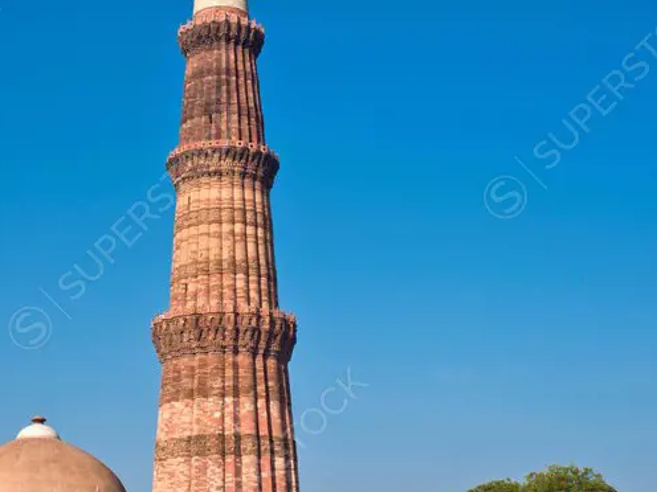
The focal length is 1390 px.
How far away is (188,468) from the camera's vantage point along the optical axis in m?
59.2

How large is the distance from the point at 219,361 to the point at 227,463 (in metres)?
4.45

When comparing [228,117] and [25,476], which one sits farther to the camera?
[228,117]

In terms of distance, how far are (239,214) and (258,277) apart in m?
2.95

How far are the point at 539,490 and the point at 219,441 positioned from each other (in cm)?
2602

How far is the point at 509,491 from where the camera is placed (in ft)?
258

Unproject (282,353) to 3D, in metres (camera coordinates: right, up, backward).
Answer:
(-2.03, -4.79, -61.65)

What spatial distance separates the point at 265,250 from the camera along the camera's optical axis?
206 feet

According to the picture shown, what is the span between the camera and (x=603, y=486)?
258 ft

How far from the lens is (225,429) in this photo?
2337 inches

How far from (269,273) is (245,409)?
6.52 m

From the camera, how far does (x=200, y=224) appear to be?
62506mm

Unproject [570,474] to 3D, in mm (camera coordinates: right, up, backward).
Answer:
(13684, -12971, -79782)

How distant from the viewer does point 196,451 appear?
59.4m

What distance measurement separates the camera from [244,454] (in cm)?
5945

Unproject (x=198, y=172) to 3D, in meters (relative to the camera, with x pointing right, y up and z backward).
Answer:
(-5.94, 3.35, -63.18)

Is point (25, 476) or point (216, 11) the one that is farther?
point (216, 11)

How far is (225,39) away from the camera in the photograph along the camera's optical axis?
212ft

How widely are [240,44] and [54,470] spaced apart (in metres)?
22.2

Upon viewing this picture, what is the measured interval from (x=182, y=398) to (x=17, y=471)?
894 centimetres
